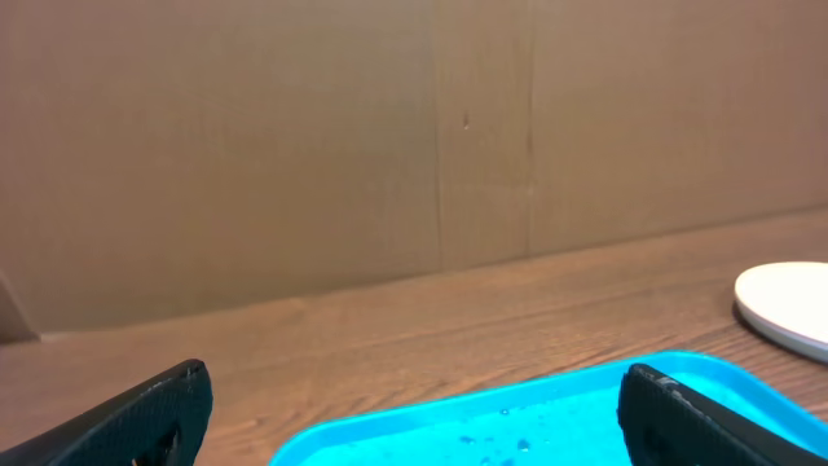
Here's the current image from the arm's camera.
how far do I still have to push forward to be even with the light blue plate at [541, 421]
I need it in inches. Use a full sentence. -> Along the gripper's pointing direction, the light blue plate at [541, 421] lies ahead of the fingertips by 7.0 in.
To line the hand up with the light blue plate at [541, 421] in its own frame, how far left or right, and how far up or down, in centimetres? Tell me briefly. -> You'd move 10.7 cm to the right and 22.5 cm down.
